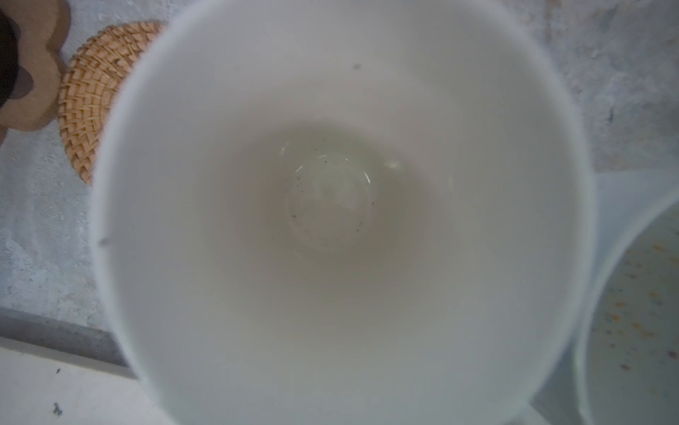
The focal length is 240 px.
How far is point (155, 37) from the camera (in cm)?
14.4
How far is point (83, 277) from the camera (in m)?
0.155
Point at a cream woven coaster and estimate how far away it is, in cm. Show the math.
Pixel: (102, 61)
Opposite edges: (66, 152), (125, 24)
Apparent size = √((125 - 66)² + (152 - 24)²) = 141 px
Physical size ≈ 8.1 cm
Depth = focal length · physical size / apparent size = 240 · 8.1 / 141 = 13.8 cm
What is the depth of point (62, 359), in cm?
15.0
